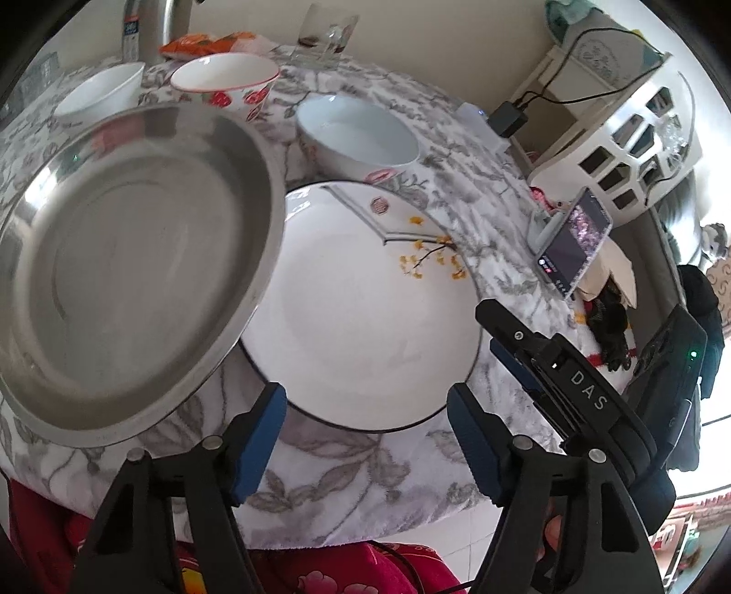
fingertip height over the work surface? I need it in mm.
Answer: 51 mm
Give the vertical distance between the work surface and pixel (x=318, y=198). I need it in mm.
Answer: 20 mm
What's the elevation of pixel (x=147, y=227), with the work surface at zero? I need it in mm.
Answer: 25 mm
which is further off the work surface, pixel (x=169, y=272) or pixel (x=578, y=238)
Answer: pixel (x=578, y=238)
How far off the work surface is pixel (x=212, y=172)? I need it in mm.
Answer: 34 mm
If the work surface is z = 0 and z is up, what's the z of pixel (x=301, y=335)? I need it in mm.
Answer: 0 mm
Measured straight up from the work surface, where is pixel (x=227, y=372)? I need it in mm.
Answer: 0 mm
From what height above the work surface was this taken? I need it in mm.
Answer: 177 mm
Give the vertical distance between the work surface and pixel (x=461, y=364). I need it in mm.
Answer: 21 mm
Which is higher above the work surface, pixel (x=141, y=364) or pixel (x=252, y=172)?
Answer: pixel (x=252, y=172)
